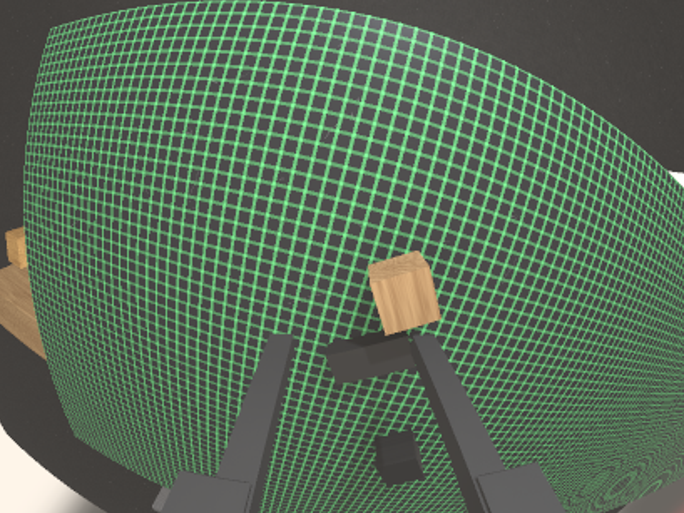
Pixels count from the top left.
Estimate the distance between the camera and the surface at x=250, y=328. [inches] 8.4in.
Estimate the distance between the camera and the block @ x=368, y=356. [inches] 7.8in.
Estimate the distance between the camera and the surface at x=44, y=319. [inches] 9.2in.
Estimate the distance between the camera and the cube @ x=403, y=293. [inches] 6.5in.
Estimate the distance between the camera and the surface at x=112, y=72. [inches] 6.4in.
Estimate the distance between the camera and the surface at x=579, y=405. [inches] 8.9in.
